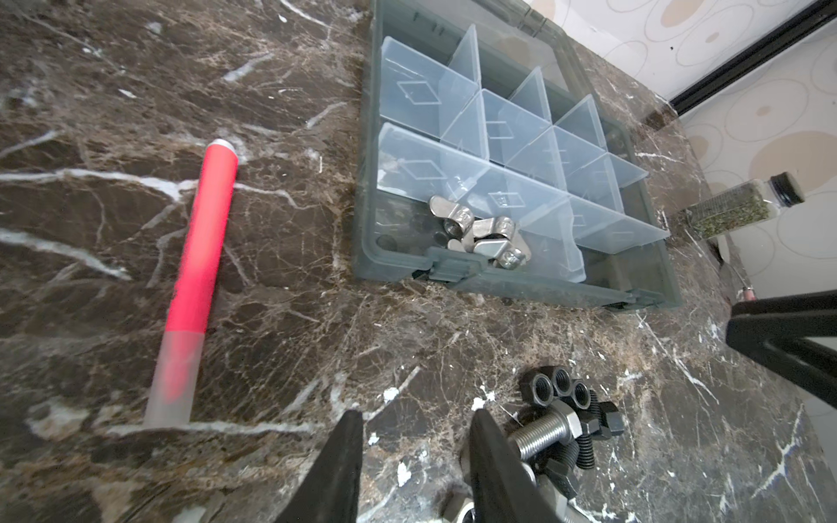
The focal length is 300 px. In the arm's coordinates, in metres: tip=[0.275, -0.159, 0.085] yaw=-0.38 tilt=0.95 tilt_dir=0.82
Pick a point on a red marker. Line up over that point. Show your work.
Red marker: at (199, 271)
Going straight down, the gripper lands at: (347, 415)
Offset right in the picture ≈ -0.079 m
Offset up in the picture ≈ 0.061 m
Picture right, in the arm's axes = (cos(yaw), sin(yaw)) = (cos(-0.38), sin(-0.38)) = (0.929, -0.371)
Picture up, in the arm's axes = (-sin(yaw), cos(yaw)) = (0.371, 0.929)
Move = offset right × picture right + offset up × picture up = -0.079 × (0.929, -0.371) + 0.061 × (0.371, 0.929) = (-0.051, 0.086) m
New position = tip + move = (0.275, -0.159) + (-0.051, 0.086) = (0.224, -0.073) m
Distance to move = √((-0.051)² + 0.086²) = 0.100 m
Lined up already (within 0.02 m)? 0.100 ≥ 0.02, so no
